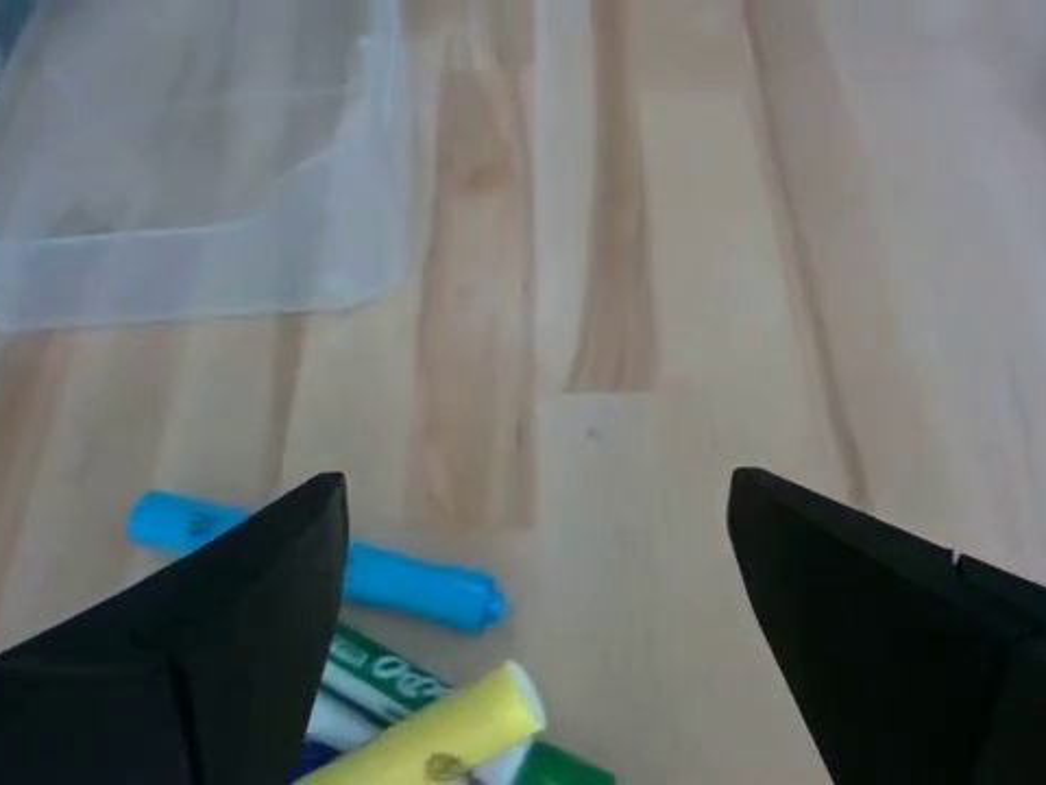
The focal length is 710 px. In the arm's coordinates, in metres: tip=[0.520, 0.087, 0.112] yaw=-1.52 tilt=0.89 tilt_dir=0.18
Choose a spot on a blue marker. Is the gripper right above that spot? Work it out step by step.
Blue marker: pixel (441, 592)
Spot straight below the gripper: (586, 644)
Gap right in the image ≈ -0.040 m
Gap up in the image ≈ 0.012 m
Image right, in the arm's axes = (cos(yaw), sin(yaw)) = (cos(-1.52), sin(-1.52)) = (0.051, -0.999)
Image up, in the arm's axes = (-sin(yaw), cos(yaw)) = (0.999, 0.051)
Move = gap right × image right + gap up × image up = -0.040 × (0.051, -0.999) + 0.012 × (0.999, 0.051) = (0.010, 0.041) m
Goal = tip + move = (0.520, 0.087) + (0.010, 0.041) = (0.530, 0.128) m
Length of the move = √(0.010² + 0.041²) = 0.042 m
Lined up (within 0.02 m)? 0.042 ≥ 0.02, so no
